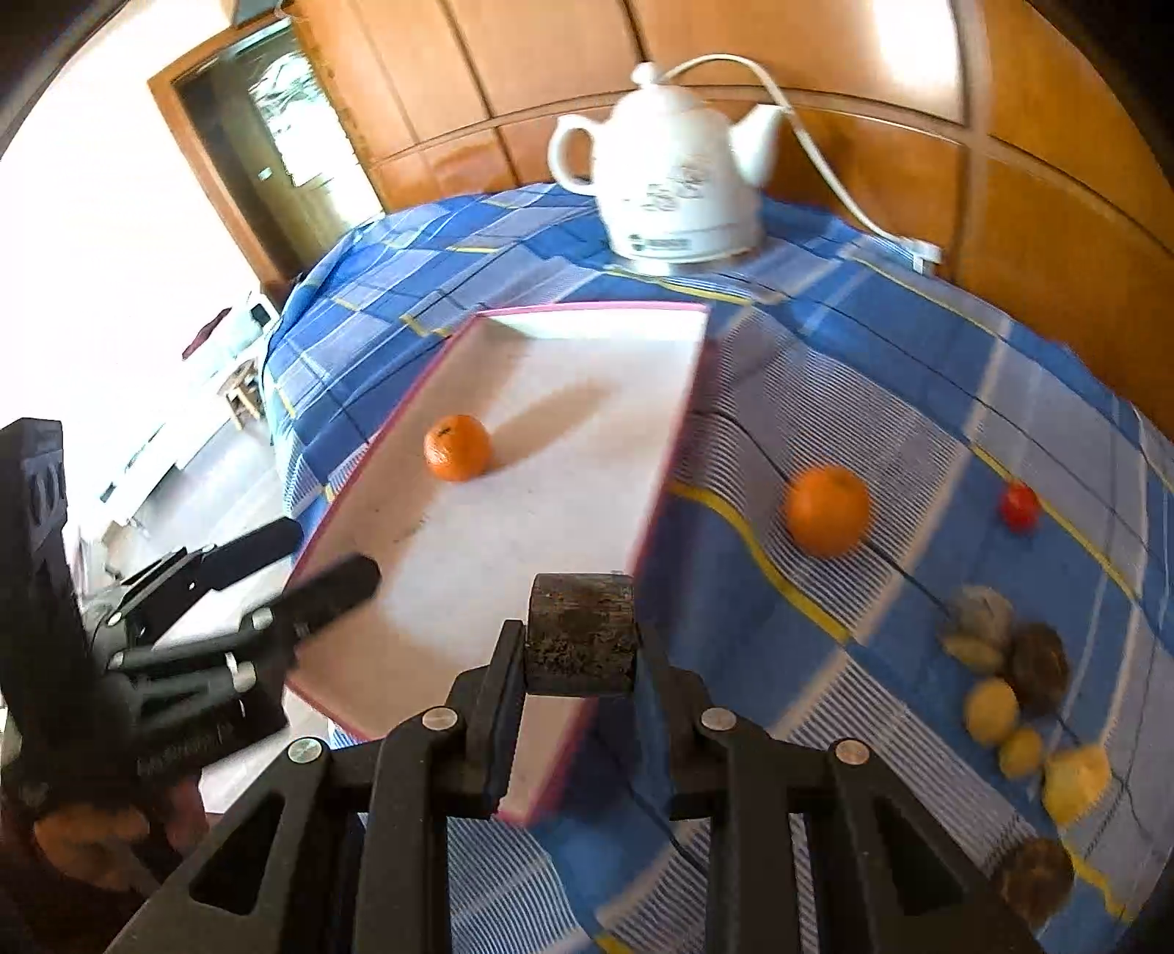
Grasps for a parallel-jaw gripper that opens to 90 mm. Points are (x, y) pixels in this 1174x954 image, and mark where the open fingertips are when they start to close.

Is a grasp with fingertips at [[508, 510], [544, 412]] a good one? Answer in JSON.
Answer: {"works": false, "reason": "misses"}

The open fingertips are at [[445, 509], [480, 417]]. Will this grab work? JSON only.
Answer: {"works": true}

